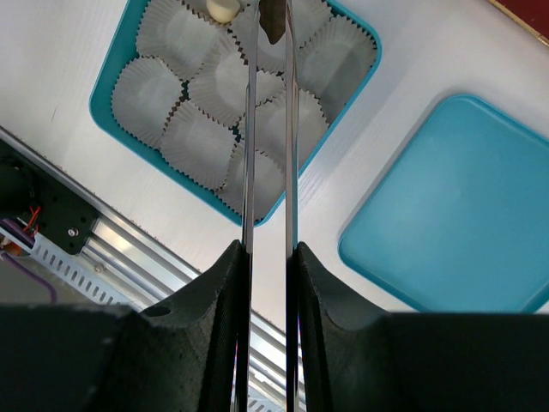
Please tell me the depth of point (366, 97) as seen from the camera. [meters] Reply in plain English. The camera is 0.290 meters from point (366, 97).
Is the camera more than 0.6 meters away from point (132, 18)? no
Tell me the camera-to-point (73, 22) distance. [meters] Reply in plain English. Looks like 0.321 meters.
